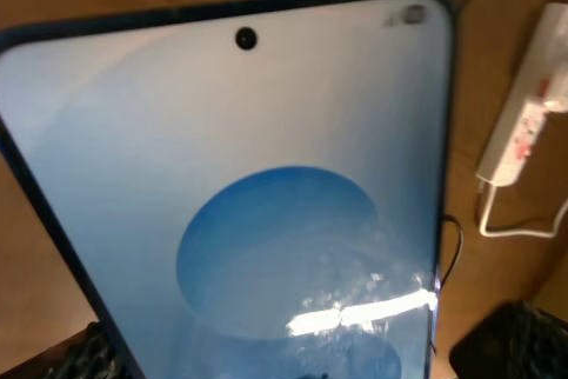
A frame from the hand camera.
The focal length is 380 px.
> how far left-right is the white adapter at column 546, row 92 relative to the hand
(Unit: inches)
8.6 in to the right
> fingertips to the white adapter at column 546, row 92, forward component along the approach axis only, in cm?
approximately 32.6 cm
